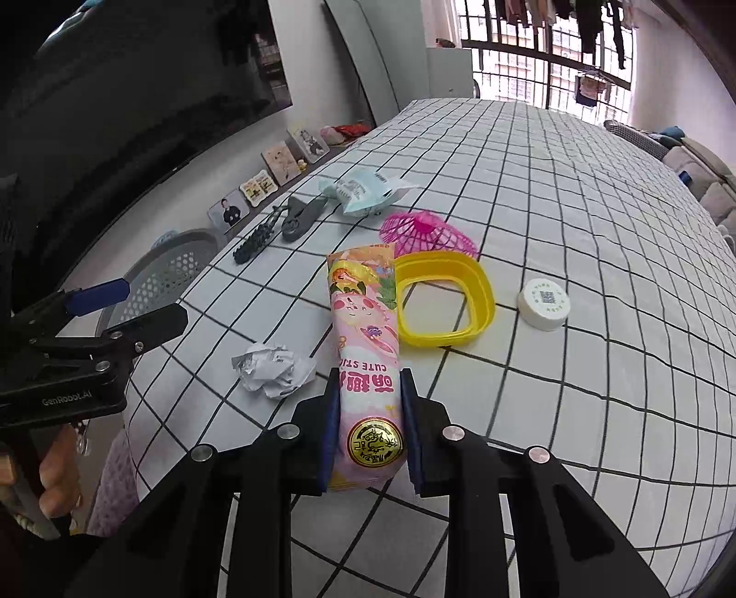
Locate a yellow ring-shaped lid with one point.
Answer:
[444, 299]

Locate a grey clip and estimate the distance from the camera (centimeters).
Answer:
(301, 216), 26.8 centimeters

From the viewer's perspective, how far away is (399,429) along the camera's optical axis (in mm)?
93

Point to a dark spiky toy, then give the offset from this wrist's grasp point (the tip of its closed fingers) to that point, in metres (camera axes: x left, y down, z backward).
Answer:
[255,241], offset (0.109, -0.105, -0.119)

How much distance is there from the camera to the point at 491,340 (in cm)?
16.7

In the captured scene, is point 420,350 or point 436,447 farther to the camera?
point 420,350

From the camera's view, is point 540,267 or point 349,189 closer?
point 540,267

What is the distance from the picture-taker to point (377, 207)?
24.1 centimetres

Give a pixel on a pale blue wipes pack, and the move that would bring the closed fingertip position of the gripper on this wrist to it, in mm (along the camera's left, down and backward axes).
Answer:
(368,191), offset (2, -147, -109)

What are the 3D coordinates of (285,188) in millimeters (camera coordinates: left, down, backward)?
(377, -568, -1158)

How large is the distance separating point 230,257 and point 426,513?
0.894 ft

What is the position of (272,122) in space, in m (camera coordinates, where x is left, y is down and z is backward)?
(0.481, -0.949, -1.111)

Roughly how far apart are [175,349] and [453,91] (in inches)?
91.85

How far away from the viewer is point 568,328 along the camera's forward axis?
0.530 feet

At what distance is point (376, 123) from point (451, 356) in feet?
6.330

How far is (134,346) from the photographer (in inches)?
3.78

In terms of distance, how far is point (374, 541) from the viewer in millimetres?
105

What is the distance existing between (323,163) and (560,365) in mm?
1440

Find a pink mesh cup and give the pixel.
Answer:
[428,229]

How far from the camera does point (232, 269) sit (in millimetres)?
248

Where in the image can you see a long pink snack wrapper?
(363,318)

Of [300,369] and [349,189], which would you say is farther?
[349,189]

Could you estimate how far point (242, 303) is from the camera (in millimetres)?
219
